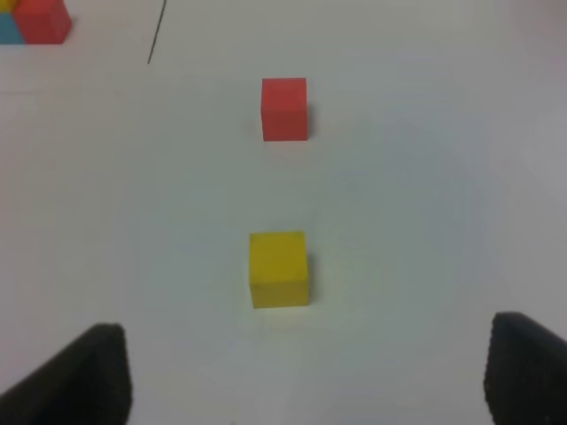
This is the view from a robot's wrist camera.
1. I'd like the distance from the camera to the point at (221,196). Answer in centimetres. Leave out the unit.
46.2
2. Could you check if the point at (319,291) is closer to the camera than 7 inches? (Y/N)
N
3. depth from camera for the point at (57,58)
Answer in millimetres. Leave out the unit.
582
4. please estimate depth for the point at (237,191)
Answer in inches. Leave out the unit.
18.3
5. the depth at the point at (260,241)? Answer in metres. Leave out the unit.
0.387
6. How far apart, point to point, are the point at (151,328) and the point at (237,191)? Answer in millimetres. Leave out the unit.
139
